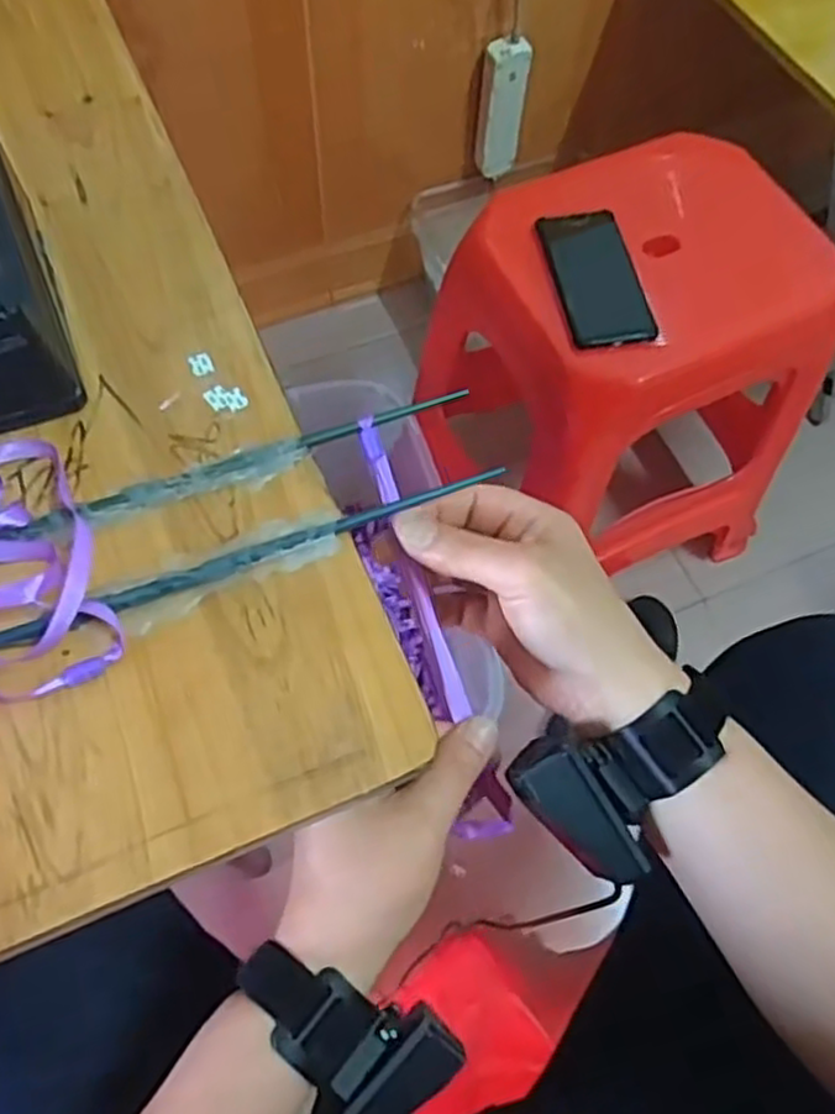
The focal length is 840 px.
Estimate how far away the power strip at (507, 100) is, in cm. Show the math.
Opposite edges: (509, 35), (495, 181)
Real size across the line of sight ≈ 20.0 cm
Size in the image = √((509 − 495)² + (181 − 35)²) = 147 px
Distance from the camera = focal length × real size / size in the image = 840 × 20.0 / 147 = 114.3 cm
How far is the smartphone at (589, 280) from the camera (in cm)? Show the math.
Opposite edges: (574, 214), (619, 346)
Real size across the line of sight ≈ 12.7 cm
Size in the image = √((619 − 574)² + (346 − 214)²) = 139 px
Distance from the camera = focal length × real size / size in the image = 840 × 12.7 / 139 = 76.7 cm
